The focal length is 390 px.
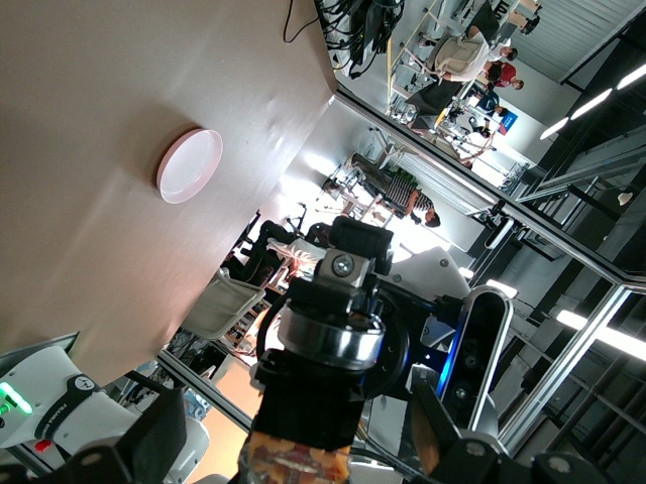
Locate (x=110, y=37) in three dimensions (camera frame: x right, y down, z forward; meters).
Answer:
(-0.288, -0.279, 0.517)

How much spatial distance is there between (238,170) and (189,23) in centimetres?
52.0

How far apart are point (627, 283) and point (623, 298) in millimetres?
91

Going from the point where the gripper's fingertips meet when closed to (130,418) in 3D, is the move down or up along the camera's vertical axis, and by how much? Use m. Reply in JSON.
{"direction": "down", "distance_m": 0.288}

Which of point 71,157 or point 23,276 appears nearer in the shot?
point 71,157

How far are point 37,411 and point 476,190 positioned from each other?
4.116 ft

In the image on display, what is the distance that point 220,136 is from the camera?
87.4 cm

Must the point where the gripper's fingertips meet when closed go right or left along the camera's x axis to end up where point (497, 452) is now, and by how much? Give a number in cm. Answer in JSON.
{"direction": "right", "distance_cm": 5.6}

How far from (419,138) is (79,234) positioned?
39.33 inches

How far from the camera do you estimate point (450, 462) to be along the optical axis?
0.329 feet

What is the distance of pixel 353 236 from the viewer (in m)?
0.251

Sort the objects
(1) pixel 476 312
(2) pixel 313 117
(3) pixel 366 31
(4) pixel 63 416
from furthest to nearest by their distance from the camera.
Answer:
1. (2) pixel 313 117
2. (3) pixel 366 31
3. (4) pixel 63 416
4. (1) pixel 476 312

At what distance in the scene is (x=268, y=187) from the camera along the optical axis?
1.432 metres

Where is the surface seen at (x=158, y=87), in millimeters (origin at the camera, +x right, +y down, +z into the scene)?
(-279, -266, 648)

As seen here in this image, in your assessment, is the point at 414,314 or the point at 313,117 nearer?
the point at 414,314

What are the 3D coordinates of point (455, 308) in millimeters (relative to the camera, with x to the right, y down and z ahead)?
(94, 45, 284)

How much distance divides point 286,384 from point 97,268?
0.756 m

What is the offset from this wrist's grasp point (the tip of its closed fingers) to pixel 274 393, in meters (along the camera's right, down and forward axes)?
(-0.017, 0.016, 0.042)

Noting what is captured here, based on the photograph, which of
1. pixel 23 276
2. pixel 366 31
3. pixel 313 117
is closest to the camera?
pixel 23 276

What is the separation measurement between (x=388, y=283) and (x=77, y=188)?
0.572m

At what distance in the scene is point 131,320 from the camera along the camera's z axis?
1108 millimetres

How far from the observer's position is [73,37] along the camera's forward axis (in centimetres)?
47.4

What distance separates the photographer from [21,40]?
16.88 inches

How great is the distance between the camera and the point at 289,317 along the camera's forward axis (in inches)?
8.63

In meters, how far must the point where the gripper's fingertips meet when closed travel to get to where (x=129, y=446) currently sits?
0.069

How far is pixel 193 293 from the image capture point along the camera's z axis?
1.425m

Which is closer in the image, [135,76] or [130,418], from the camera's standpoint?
[135,76]
